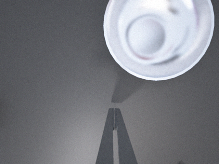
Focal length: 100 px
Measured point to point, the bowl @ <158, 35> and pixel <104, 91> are 11.9cm apart.
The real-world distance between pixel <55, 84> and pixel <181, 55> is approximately 19.3cm.
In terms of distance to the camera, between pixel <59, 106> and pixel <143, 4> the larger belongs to pixel <59, 106>.
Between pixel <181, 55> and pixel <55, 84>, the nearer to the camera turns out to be pixel <181, 55>.
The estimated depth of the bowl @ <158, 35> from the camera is 15.1cm.
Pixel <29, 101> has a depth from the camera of 16.6cm.
